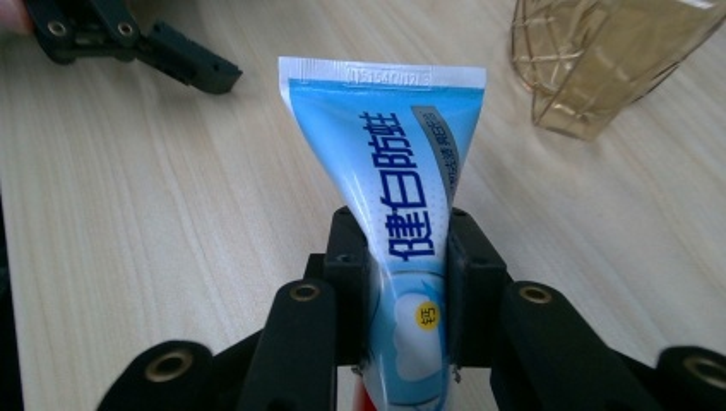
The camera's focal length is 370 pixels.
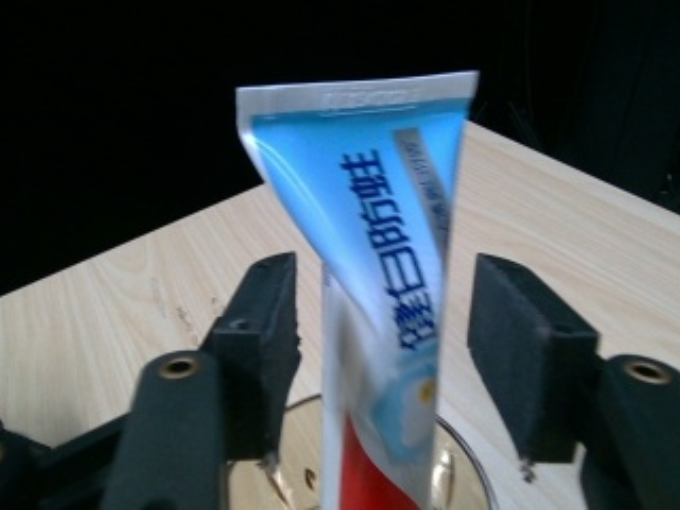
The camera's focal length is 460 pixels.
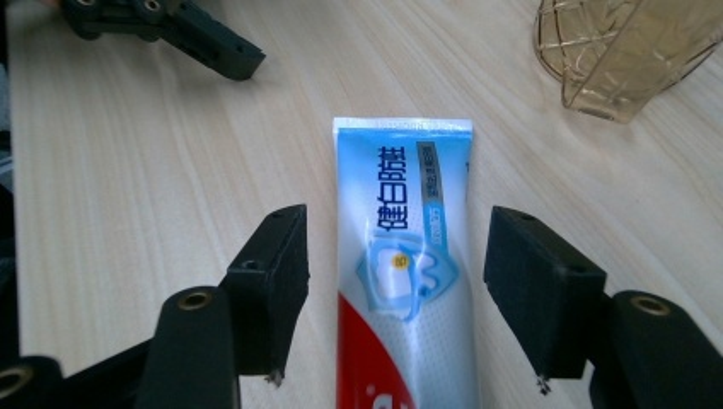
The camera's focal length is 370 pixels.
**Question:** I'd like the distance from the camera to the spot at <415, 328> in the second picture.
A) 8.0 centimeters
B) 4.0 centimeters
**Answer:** A) 8.0 centimeters

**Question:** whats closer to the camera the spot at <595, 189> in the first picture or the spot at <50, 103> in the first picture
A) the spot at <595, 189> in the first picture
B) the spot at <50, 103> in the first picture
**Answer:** A) the spot at <595, 189> in the first picture

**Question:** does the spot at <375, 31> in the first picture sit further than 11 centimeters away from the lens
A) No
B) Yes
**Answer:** B) Yes

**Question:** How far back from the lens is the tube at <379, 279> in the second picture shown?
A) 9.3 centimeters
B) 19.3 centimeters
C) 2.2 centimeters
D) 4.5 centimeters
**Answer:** A) 9.3 centimeters

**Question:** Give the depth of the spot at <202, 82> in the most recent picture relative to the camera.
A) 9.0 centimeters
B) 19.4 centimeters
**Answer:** B) 19.4 centimeters

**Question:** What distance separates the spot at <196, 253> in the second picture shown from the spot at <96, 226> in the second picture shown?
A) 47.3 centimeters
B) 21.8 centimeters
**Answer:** A) 47.3 centimeters

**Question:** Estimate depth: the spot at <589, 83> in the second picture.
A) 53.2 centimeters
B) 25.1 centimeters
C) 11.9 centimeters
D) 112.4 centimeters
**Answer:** D) 112.4 centimeters

